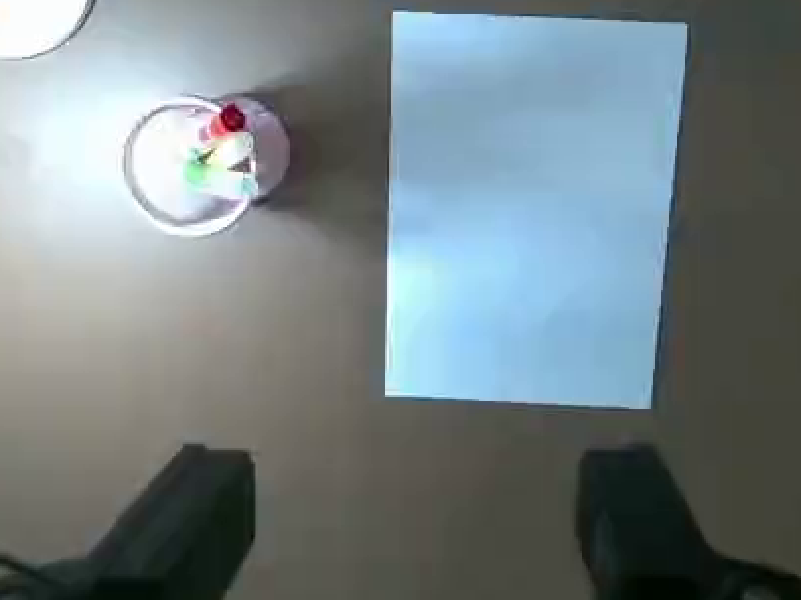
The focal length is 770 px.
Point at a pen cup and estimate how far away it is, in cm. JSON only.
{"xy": [202, 162], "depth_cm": 52.7}
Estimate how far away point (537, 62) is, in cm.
55.4
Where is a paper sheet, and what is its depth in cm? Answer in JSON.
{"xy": [533, 208], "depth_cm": 57.6}
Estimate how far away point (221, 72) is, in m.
0.560
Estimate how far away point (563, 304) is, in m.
0.591
